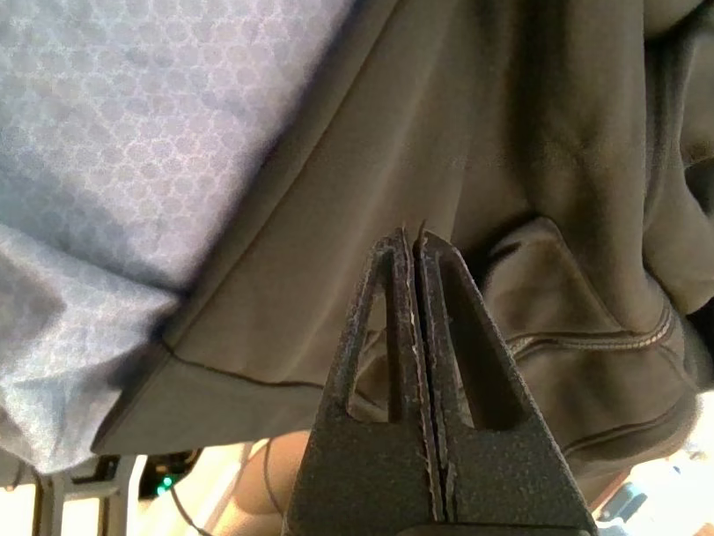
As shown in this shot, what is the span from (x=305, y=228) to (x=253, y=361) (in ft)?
0.212

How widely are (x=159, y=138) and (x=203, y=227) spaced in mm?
38

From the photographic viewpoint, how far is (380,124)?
0.200m

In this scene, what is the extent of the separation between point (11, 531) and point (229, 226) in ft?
2.767

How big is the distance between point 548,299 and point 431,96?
0.158 m

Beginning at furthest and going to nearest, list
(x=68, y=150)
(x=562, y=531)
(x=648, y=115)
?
1. (x=648, y=115)
2. (x=68, y=150)
3. (x=562, y=531)

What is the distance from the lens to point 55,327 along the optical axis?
0.600 feet

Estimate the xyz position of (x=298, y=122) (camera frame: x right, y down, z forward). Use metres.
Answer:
(-0.020, -0.050, 0.196)

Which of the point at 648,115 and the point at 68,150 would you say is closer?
the point at 68,150

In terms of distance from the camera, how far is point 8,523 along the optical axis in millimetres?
810

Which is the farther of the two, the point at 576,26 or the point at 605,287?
the point at 605,287

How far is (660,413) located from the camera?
406 mm

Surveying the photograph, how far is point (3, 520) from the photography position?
2.628ft

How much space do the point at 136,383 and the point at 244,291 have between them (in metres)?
0.062

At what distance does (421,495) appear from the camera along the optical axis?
7.4 centimetres

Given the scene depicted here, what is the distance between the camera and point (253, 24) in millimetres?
181

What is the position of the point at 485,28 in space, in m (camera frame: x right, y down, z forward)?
(0.049, -0.091, 0.216)

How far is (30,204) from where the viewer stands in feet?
0.592

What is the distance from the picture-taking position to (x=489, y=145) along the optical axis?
24.4 cm

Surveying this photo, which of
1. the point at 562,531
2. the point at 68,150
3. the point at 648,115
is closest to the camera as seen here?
the point at 562,531

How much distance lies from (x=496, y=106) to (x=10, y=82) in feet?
0.564

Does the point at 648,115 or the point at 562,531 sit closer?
the point at 562,531

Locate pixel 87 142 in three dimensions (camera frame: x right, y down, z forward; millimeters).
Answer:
(-84, -39, 178)
